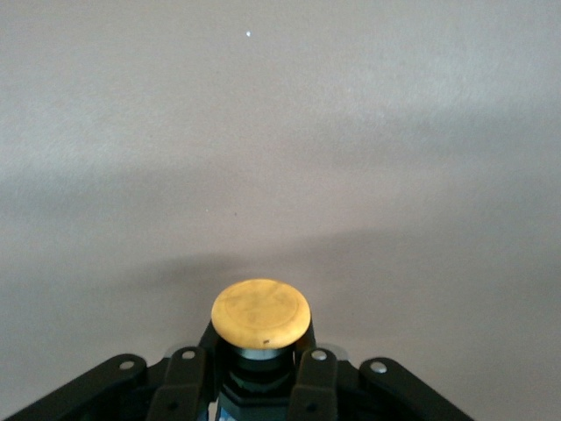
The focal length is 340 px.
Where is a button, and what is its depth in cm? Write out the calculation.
Location: (260, 313)
Opposite edges: (210, 314), (310, 314)
Size in the image = 310 - 210 = 100 px
Real size ≈ 3.9 cm
Distance = focal length * real size / size in the image = 340 * 3.9 / 100 = 13.3 cm
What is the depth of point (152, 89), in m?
0.202
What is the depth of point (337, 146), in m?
0.216
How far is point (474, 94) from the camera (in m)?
0.214
